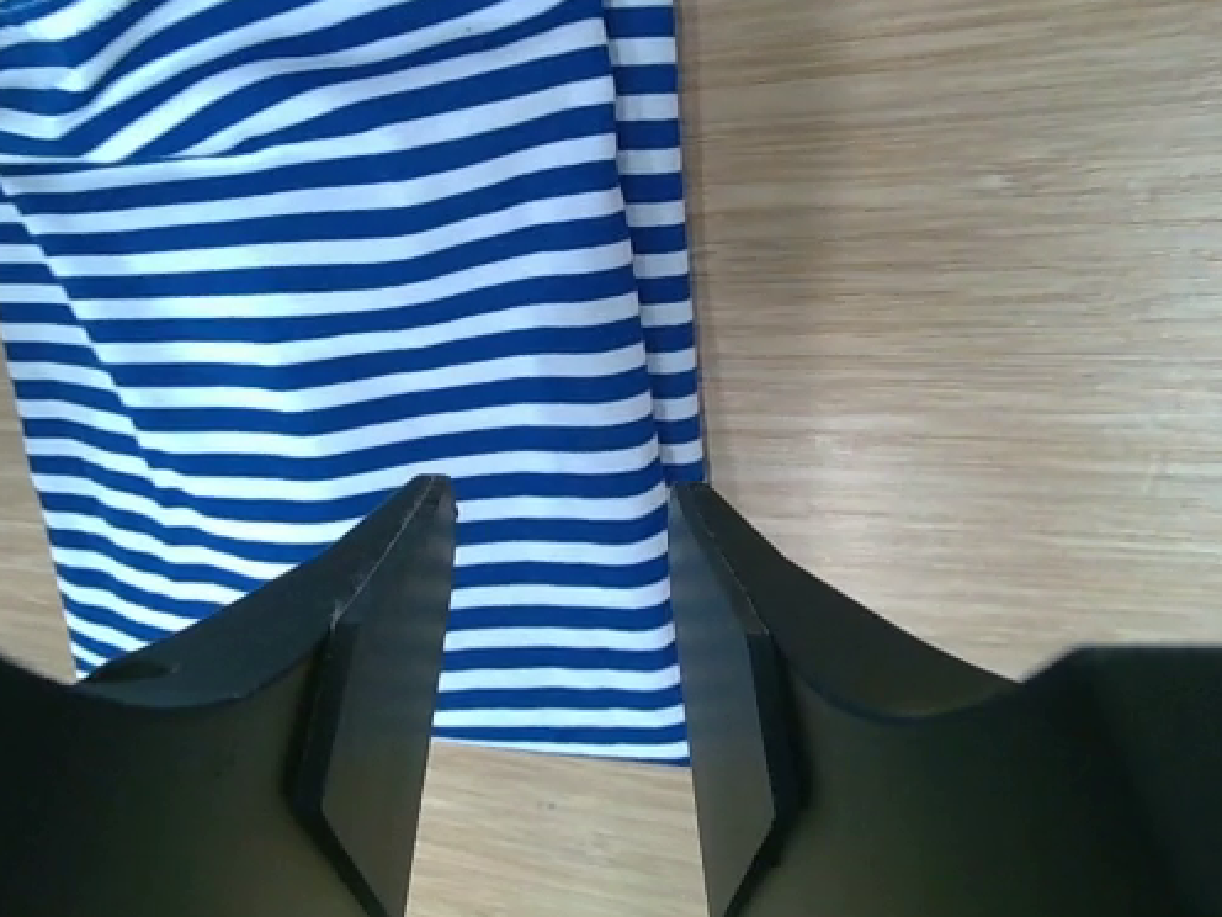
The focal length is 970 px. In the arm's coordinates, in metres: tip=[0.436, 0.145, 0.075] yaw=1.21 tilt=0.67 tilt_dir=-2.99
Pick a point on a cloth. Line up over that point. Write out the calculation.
Cloth: pixel (291, 80)
Going straight down, the gripper lands at: (626, 424)
Offset right in the image ~ -0.060 m
Offset up in the image ~ 0.061 m
Image right, in the arm's axes = (cos(yaw), sin(yaw)) = (cos(1.21), sin(1.21)) = (0.353, 0.936)
Image up, in the arm's axes = (-sin(yaw), cos(yaw)) = (-0.936, 0.353)
Move = offset right * image right + offset up * image up = -0.060 * (0.353, 0.936) + 0.061 * (-0.936, 0.353) = (-0.078, -0.035) m
Goal = tip + move = (0.436, 0.145) + (-0.078, -0.035) = (0.358, 0.110) m
Distance to move = sqrt((-0.078)**2 + (-0.035)**2) = 0.085 m
Lined up before the move (within 0.02 m)? 0.085 >= 0.02, so no
